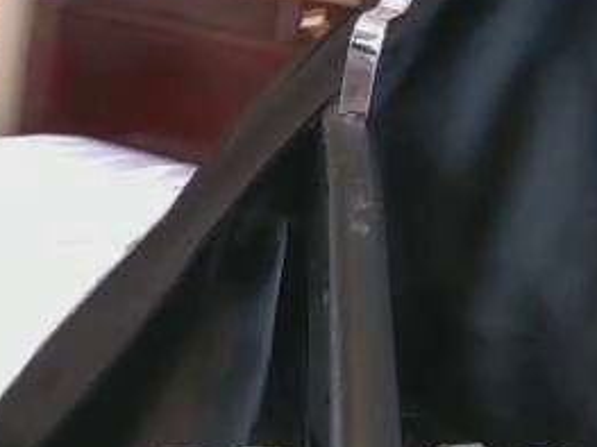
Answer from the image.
What's the z-distance of the surface at column 73, row 110 from the camera?
A: 1.30 meters
B: 2.27 meters
C: 0.74 meters
D: 0.43 meters
=> B
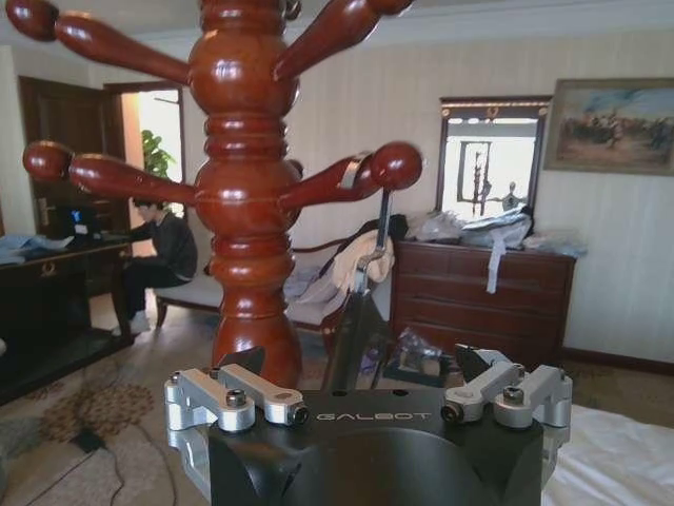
What's the z-distance of the reddish wooden coat stand seen at column 246, row 211 from the camera?
A: 0.15 meters
B: 0.31 meters
=> B
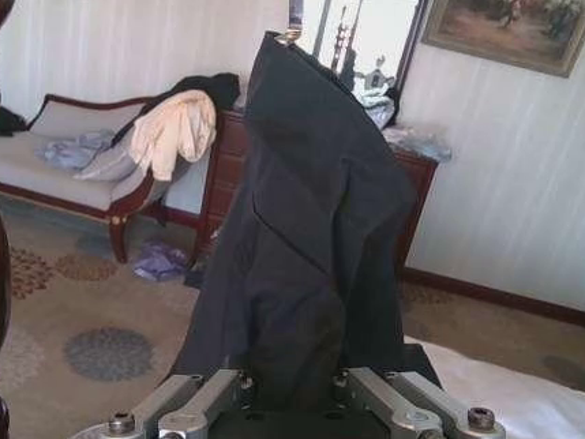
What's the z-distance of the surface at column 55, row 94 from the camera?
A: 1.78 meters
B: 6.49 meters
C: 3.40 meters
=> C
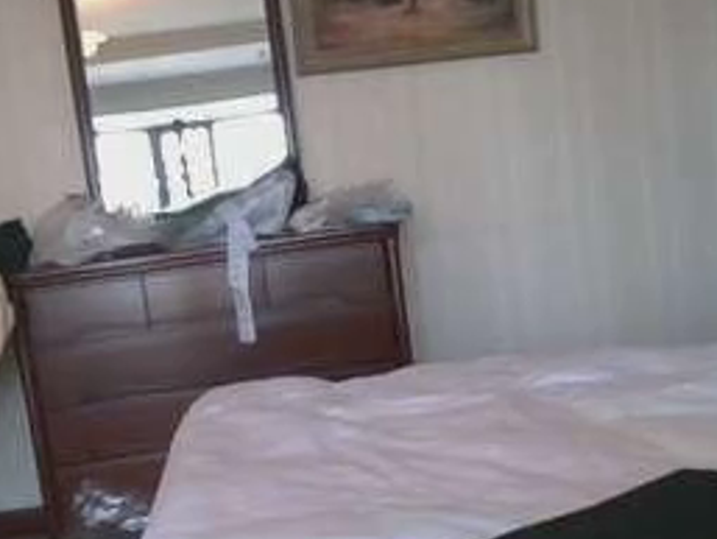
What's the z-distance of the surface at column 383, row 492 from the camera?
A: 1.84 meters
B: 1.00 meters
=> B
